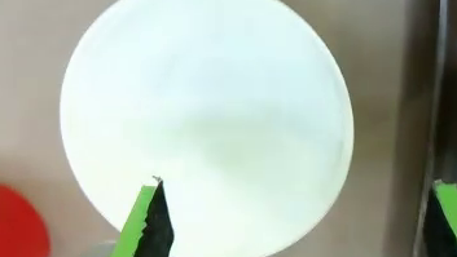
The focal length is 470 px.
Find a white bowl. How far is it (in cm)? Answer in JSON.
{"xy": [201, 85], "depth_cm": 16.5}
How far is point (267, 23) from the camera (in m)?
0.159
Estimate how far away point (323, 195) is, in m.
0.172
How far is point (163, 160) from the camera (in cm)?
17.3
